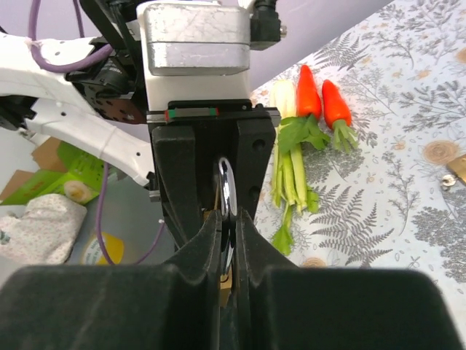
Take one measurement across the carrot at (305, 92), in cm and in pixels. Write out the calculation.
True size ≈ 3.9 cm
Endpoints: (296, 92), (317, 92)
Size in pixels = 317 − 296 = 21 px
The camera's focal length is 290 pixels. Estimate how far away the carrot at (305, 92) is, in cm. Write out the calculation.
Distance = focal length × true size / size in pixels = 290 × 3.9 / 21 = 53.9 cm
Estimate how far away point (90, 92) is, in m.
0.263
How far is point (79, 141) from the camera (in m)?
0.427
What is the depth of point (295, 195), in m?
0.447
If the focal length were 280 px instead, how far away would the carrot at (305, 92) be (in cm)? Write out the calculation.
Distance = focal length × true size / size in pixels = 280 × 3.9 / 21 = 52.0 cm
